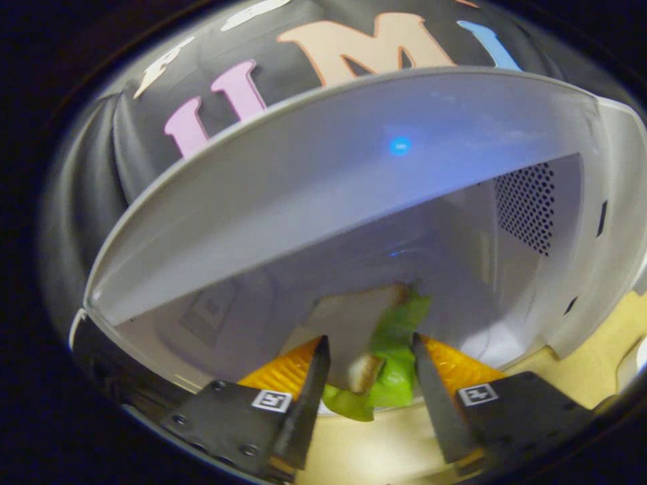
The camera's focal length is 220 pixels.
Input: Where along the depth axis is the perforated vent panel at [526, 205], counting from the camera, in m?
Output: 0.075 metres or so.
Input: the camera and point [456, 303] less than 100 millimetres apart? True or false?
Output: False.
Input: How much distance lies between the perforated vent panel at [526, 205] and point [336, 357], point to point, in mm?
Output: About 166 millimetres apart.
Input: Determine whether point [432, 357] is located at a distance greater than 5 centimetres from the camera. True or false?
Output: True.
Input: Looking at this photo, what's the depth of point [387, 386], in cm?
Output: Roughly 10.6 centimetres from the viewpoint.
